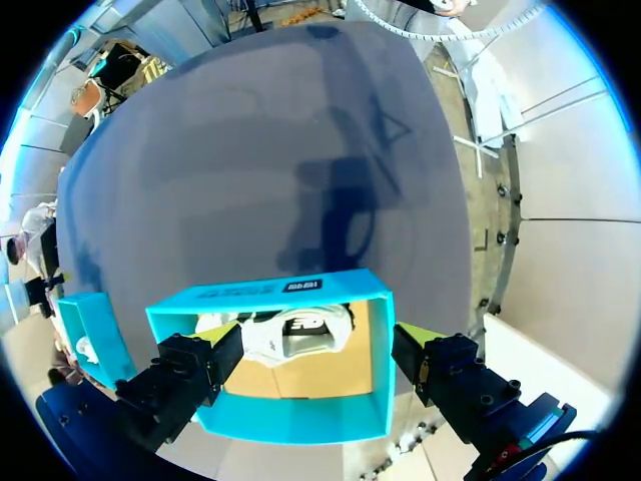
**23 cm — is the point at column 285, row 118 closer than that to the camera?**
No.

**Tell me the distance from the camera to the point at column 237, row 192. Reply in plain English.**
From the viewpoint of this photo, the point at column 237, row 192 is 37.0 cm away.

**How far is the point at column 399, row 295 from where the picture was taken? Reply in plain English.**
The range from the camera to the point at column 399, row 295 is 37.4 cm.

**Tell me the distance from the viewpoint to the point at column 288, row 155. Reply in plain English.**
Measured from the camera, the point at column 288, row 155 is 36.2 cm away.

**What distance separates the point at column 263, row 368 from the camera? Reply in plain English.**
From the lens, the point at column 263, row 368 is about 38.9 cm away.

